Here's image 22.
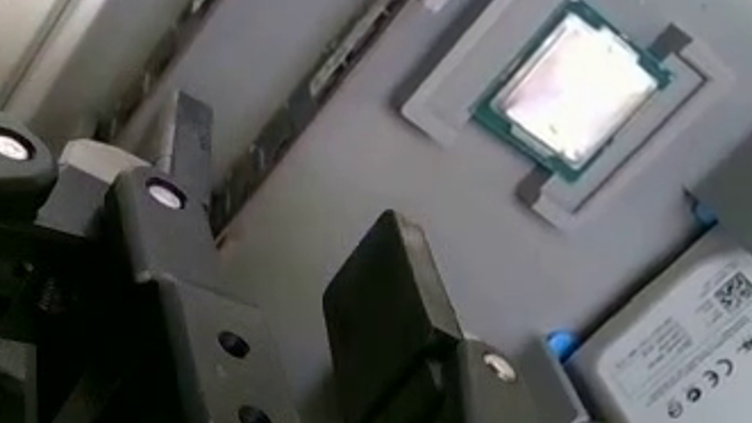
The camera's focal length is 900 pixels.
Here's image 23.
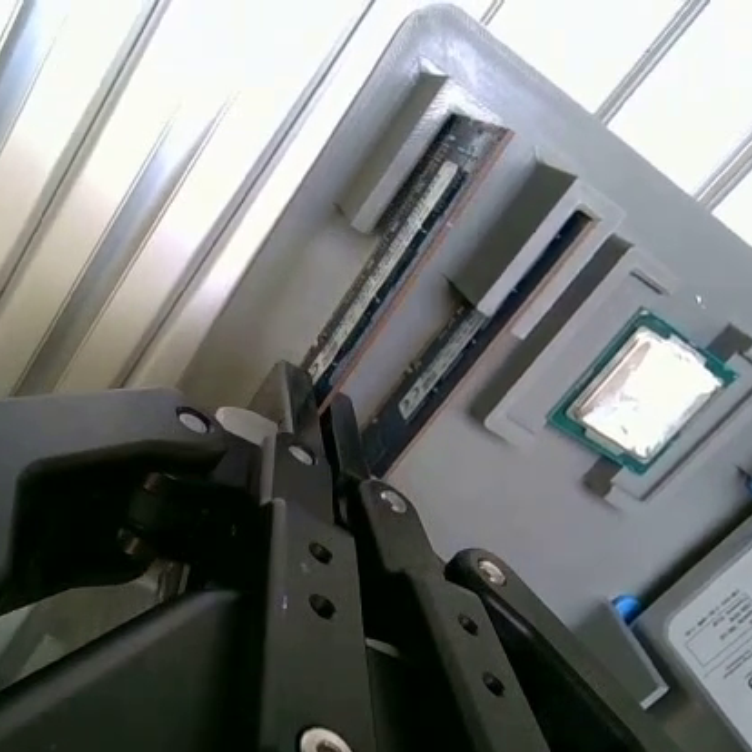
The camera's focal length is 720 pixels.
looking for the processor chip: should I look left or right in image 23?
Right
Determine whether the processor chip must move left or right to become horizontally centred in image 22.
Left
